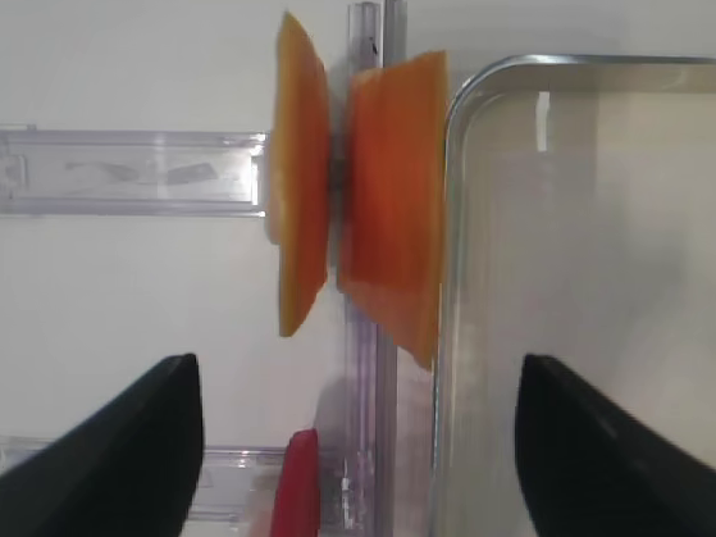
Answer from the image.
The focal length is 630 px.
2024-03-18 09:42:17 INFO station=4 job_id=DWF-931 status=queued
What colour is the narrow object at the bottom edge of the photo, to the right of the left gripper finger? Red
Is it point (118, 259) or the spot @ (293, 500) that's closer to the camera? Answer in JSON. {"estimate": "spot @ (293, 500)"}
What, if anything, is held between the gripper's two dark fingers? The gripper doesn't appear to be holding anything, as its fingers are spread apart.
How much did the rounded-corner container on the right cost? The photo doesn't show its price, so I can't tell.
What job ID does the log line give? The job ID is DWF-931.
